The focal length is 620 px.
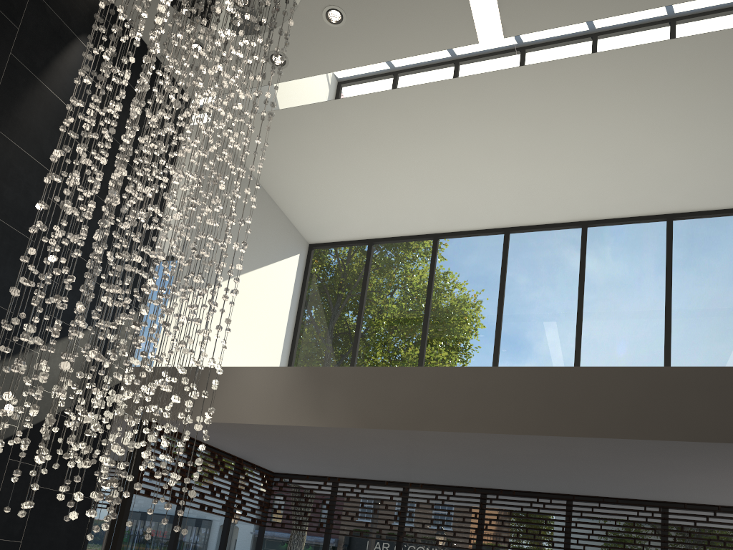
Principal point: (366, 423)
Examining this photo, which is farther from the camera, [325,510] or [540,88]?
[325,510]

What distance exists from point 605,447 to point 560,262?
3.40m

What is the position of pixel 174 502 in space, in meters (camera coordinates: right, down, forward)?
(-1.80, 0.74, 5.77)

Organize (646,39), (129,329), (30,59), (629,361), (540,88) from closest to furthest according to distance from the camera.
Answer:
1. (129,329)
2. (30,59)
3. (646,39)
4. (540,88)
5. (629,361)

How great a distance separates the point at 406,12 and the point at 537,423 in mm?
3324

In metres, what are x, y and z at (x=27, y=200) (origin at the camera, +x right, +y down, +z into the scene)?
(-2.40, -1.57, 4.37)

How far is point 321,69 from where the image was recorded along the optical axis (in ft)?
17.7

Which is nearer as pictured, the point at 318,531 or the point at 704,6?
the point at 704,6

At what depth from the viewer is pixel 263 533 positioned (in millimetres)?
7350

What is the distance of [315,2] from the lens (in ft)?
15.7

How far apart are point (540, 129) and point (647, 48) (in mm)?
1126

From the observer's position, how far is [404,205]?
7172 millimetres

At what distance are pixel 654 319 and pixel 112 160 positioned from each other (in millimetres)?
5379

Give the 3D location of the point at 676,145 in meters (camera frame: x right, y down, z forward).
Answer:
(2.86, -2.56, 5.70)

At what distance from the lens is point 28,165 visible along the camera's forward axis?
4.37 meters

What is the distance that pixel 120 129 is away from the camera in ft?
16.9

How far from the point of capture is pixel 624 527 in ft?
19.4

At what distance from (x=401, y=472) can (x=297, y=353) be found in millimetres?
2491

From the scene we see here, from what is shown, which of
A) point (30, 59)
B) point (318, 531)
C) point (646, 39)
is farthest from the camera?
point (318, 531)

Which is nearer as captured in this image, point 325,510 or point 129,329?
point 129,329

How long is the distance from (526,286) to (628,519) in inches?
110

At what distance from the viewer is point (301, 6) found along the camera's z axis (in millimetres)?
4824

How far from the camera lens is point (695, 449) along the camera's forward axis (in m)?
4.00
